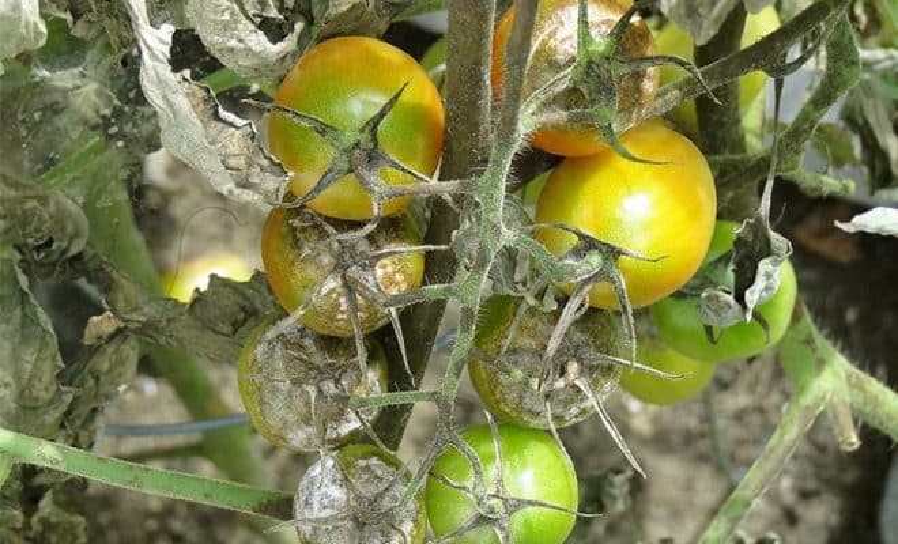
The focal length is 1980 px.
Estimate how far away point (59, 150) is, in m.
0.55
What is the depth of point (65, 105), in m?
0.54
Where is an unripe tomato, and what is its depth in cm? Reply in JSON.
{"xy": [636, 211], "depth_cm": 44.4}
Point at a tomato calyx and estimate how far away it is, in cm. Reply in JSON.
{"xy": [355, 157], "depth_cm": 40.0}
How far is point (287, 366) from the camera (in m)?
0.46
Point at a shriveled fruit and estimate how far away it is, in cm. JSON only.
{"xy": [338, 268], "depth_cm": 42.5}
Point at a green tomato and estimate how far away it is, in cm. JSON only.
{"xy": [732, 336], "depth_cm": 52.8}
